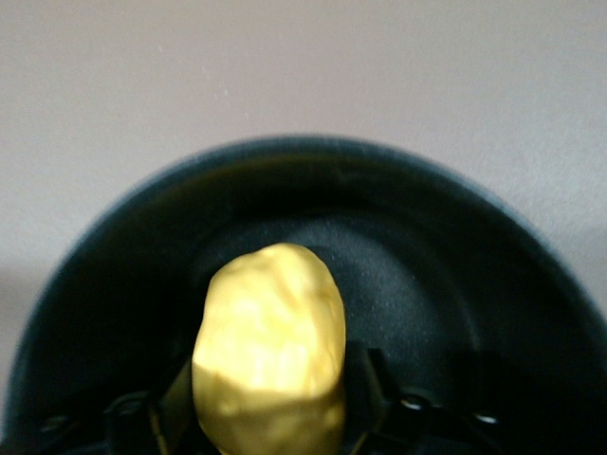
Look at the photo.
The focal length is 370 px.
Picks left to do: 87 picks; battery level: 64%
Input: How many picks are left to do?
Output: There are 87 picks left to do.
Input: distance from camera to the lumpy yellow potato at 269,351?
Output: 0.125 m.
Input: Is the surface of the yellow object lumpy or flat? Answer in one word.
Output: Lumpy
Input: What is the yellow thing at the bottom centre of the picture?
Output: It looks like a peeled potato.
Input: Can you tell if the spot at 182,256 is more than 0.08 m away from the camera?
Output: Yes.
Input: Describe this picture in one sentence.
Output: A lumpy yellow object that looks like a peeled potato sits between dark gripper fingers over a round black pan or bowl on a plain light surface.
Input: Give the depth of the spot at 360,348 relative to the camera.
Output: 0.153 m.
